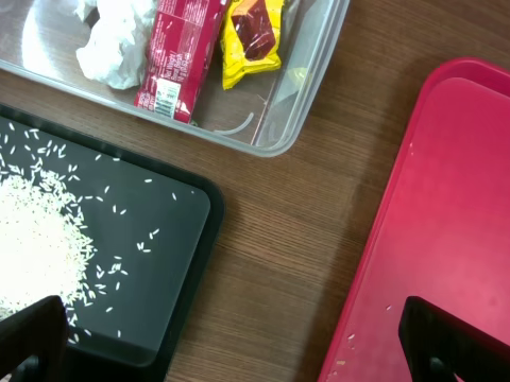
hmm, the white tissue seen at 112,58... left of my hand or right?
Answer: left
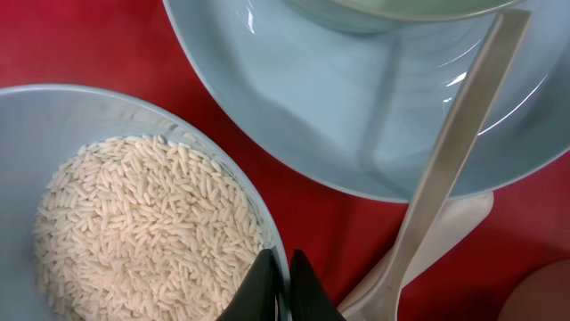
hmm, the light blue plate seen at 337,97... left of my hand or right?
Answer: right
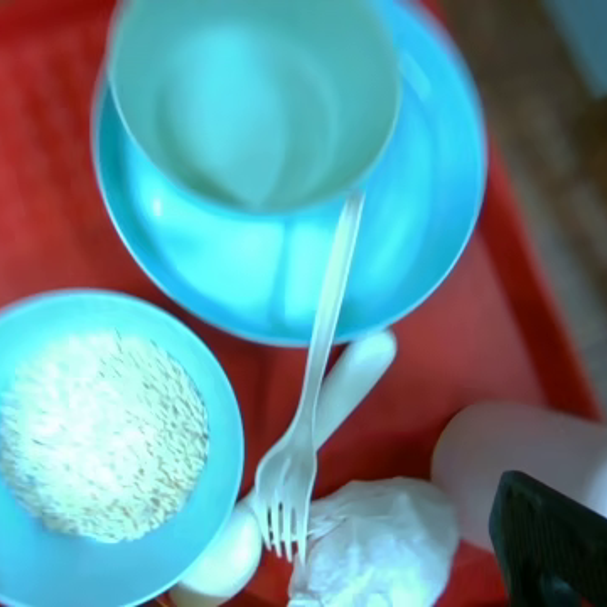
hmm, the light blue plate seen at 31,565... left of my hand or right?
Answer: left
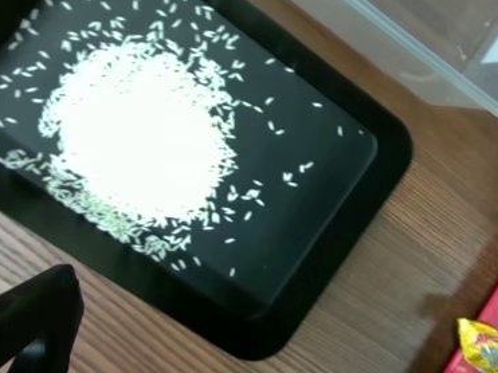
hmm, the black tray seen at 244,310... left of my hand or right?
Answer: left
